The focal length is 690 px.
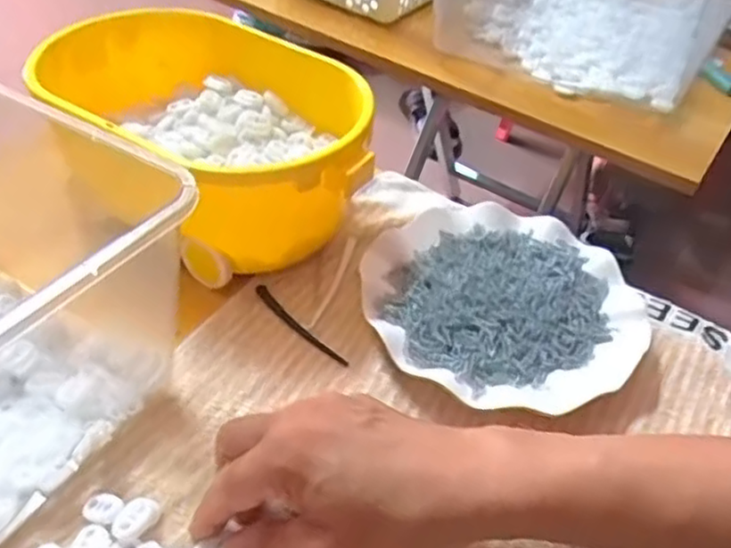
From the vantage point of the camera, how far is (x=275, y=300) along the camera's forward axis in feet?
1.53

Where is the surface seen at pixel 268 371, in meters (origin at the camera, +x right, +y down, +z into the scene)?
(-0.059, 0.060, 0.426)

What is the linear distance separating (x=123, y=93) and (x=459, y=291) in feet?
1.05

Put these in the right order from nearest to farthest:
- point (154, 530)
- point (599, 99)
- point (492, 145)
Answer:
point (154, 530)
point (599, 99)
point (492, 145)

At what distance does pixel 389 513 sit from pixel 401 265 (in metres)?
0.21

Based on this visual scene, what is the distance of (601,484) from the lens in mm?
297

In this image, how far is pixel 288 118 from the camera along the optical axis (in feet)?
1.73

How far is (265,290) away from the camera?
46.9 cm

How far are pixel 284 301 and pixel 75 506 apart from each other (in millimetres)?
178

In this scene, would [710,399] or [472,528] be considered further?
[710,399]

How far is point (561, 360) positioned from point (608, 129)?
1.282 ft

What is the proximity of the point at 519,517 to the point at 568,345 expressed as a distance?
0.17m

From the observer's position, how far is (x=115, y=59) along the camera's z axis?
1.792ft

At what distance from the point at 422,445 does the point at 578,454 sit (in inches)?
2.71

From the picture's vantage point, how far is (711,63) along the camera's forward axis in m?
0.80

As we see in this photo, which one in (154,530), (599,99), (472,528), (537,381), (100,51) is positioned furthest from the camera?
(599,99)

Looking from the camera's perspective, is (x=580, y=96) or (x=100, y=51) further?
(x=580, y=96)

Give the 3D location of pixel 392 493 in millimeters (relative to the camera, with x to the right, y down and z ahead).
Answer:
(12, 94, 294)

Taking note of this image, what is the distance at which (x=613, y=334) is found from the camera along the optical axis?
44.9cm

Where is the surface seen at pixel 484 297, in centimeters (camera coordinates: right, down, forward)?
(7.9, 1.6, 46.0)

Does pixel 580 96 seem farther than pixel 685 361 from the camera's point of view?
Yes

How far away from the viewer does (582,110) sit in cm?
72.6

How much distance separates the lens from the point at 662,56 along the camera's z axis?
74.3cm
